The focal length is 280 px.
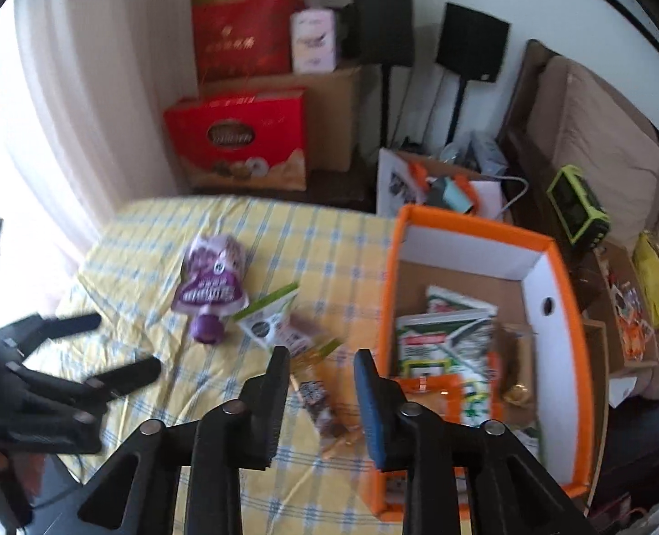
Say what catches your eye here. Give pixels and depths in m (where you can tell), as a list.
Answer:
- purple spouted pouch (212,281): 0.261 m
- sofa (602,140)
- orange box (392,276): 0.204 m
- white-and-green packet (269,317): 0.237 m
- clear brownish snack packet (319,390)

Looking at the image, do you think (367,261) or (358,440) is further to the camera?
(367,261)

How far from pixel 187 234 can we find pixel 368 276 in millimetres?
230

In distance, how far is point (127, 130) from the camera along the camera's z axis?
367mm

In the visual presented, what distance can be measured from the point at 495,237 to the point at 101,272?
1.579 feet

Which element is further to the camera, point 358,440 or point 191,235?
point 191,235

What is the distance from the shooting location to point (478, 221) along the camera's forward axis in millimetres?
238

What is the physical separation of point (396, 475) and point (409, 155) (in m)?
0.679

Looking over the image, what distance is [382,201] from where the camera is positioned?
0.555 metres

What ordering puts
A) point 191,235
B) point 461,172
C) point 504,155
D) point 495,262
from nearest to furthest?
point 495,262
point 191,235
point 461,172
point 504,155

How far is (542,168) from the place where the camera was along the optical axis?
0.531 metres

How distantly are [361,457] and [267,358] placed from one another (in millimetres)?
118

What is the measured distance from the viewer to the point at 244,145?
0.562 metres

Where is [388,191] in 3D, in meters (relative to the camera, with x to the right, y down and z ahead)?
(0.128, -0.165, 0.583)

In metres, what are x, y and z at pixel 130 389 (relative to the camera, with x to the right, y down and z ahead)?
(-0.103, 0.062, 0.108)

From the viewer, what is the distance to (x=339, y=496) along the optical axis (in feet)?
0.535

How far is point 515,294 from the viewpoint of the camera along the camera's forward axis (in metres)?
0.274

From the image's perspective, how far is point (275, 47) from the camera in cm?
46.3
